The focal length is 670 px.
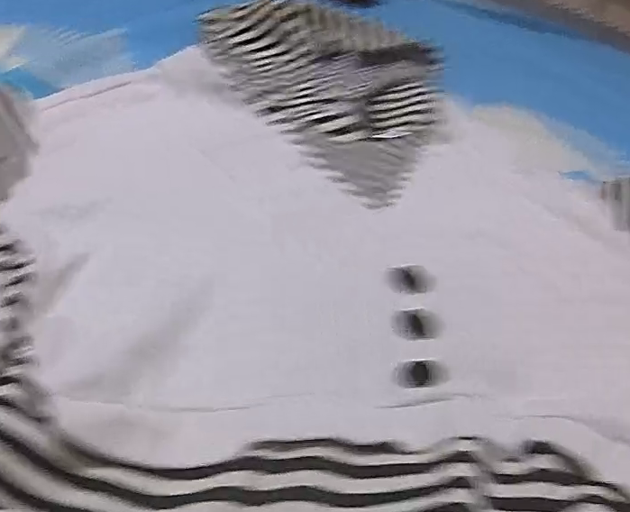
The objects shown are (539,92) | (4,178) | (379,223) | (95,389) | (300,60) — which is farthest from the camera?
(539,92)

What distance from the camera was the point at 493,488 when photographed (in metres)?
0.292

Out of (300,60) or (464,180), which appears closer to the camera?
(464,180)

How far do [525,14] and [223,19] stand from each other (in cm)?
75.0

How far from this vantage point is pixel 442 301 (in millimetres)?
390

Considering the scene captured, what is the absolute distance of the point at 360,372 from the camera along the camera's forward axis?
0.329 meters

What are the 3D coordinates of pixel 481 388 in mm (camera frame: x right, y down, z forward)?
(89, 66, 342)

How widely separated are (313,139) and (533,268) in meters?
0.186

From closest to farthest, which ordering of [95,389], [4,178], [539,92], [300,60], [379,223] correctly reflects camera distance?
[95,389] → [4,178] → [379,223] → [300,60] → [539,92]

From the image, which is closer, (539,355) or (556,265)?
(539,355)

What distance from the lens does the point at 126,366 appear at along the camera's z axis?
0.285 metres

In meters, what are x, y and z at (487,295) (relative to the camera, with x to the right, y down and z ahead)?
(0.107, 0.021, 0.406)

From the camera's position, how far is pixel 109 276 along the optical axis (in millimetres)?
318

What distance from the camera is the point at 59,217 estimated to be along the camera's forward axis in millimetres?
339

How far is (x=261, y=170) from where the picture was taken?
44.6 cm

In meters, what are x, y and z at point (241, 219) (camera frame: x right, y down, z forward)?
(-0.042, -0.022, 0.395)

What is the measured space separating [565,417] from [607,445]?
0.029m

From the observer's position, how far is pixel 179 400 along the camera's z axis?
0.283m

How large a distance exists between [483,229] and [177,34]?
0.378 m

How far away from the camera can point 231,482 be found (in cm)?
25.9

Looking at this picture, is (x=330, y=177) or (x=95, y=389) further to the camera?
(x=330, y=177)

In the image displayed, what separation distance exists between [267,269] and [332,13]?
480mm

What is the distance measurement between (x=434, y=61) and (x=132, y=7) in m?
0.346
